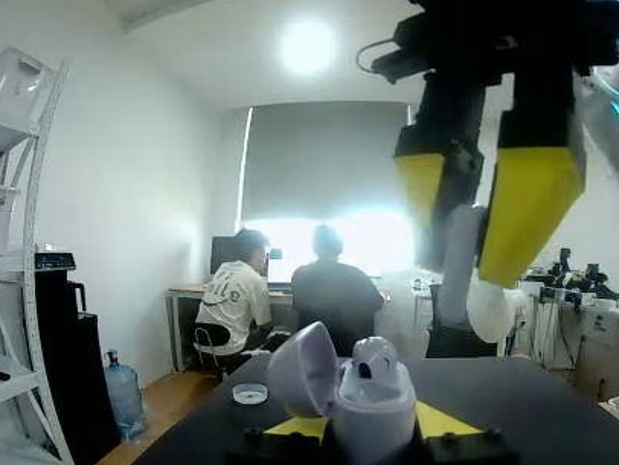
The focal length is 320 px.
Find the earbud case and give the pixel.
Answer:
[372, 413]

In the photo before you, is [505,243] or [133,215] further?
[133,215]

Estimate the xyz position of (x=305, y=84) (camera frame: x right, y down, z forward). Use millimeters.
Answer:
(-85, -1337, 2691)

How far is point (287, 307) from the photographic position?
2.287 m

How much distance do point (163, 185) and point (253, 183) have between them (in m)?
0.950

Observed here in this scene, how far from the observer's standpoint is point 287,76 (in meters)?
2.570

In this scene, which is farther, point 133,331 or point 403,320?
point 403,320

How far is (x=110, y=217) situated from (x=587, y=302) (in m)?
3.091

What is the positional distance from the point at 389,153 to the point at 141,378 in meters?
2.771

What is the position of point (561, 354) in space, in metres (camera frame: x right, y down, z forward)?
(1.707, 0.792, 1.573)

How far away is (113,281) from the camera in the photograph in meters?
1.822

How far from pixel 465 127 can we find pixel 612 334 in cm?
190.7

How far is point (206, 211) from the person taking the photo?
3.024 m

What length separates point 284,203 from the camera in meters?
2.992

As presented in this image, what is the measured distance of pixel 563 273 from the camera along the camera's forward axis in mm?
1655

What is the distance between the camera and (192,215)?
9.162ft

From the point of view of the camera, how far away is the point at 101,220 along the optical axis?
5.719 feet

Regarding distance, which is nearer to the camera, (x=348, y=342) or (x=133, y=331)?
(x=348, y=342)
